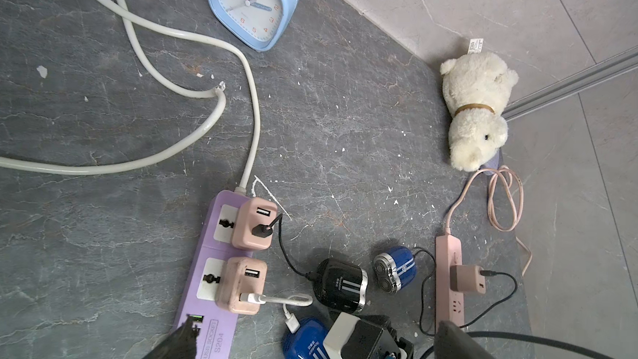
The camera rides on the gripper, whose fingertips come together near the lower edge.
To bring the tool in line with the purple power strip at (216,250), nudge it left.
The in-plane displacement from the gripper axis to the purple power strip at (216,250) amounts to 9.3 cm left and 5.4 cm down.
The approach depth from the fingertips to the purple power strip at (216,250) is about 12.2 cm.
